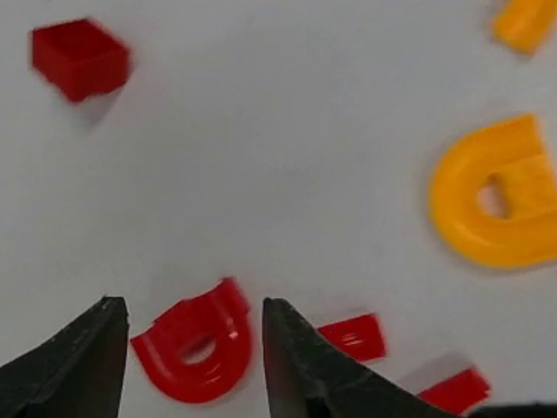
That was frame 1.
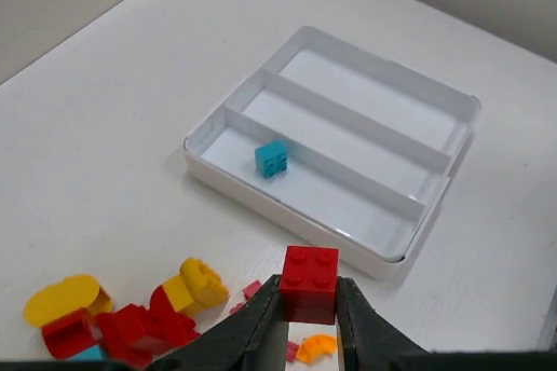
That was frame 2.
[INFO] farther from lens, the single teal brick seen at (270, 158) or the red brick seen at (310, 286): single teal brick
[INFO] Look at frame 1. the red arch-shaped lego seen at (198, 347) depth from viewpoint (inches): 9
